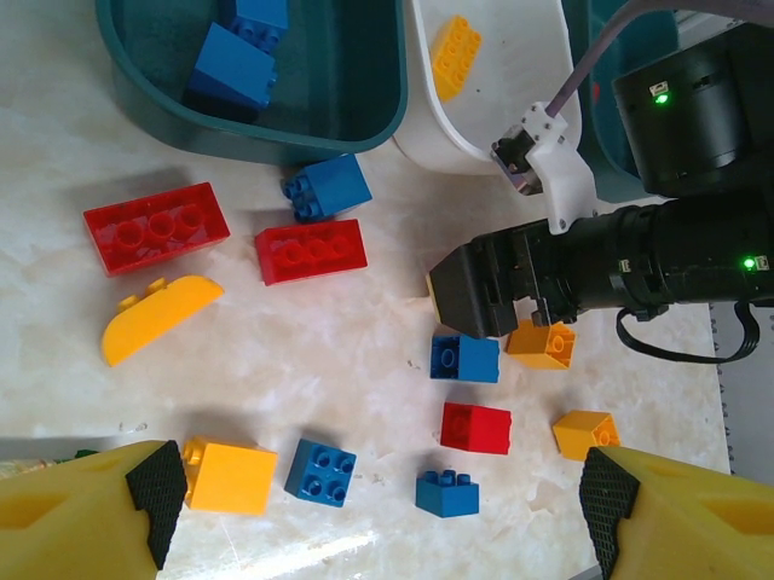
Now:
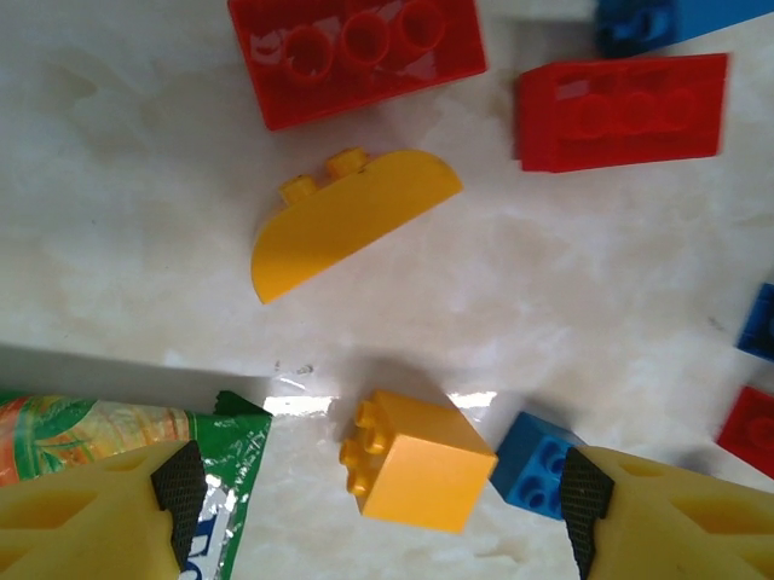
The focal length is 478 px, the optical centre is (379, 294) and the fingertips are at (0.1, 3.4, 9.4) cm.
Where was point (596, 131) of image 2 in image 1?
[297, 260]
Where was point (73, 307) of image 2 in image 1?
out of view
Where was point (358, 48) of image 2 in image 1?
[158, 230]
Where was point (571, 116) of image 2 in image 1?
[282, 254]
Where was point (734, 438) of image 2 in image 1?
[449, 437]
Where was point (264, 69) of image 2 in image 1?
[104, 244]
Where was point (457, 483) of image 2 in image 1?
[254, 476]
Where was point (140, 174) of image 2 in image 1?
[21, 309]
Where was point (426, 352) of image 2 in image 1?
[227, 405]
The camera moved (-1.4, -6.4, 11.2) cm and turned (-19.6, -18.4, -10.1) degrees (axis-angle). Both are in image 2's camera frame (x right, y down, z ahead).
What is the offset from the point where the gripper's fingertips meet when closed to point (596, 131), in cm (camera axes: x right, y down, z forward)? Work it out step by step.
In image 1: (297, 260)
Lens distortion: small
Without the rotation = (297, 260) rotated by (19.6, 18.4, 10.1) degrees = (476, 83)
Shift in x = 476 - 596 = -120 px
Pixels from centre = 476 - 379 = 97 px
Depth = (focal length × move right - pixels from centre × move ahead) / shift = (478 × (-1.4) - 97 × 11.2) / (-120) = (-669.2 - 1086.4) / (-120) = -1755.6 / (-120) = 14.6 cm
Right of the camera ≈ 6.8 cm
Down from the camera ≈ -5.1 cm
Offset = (right, down, depth) - fingertips = (6.8, -5.1, 14.6) - (0.1, 3.4, 9.4) = (6.7, -8.5, 5.2) cm
Between the fingers? no
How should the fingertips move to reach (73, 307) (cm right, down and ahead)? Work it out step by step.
In image 1: out of view, so can't triangulate
Depth by eye ≈ 14.5 cm
Right of the camera = (x - centre x) × depth / focal length = (73 - 379) × 14.5 / 478 = -9.3 cm
Down from the camera = (y - centre y) × depth / focal length = (307 - 294) × 14.5 / 478 = 0.4 cm
Offset = (right, down, depth) - fingertips = (-9.3, 0.4, 14.5) - (0.1, 3.4, 9.4) = (-9.4, -3.0, 5.1) cm
Between the fingers? no
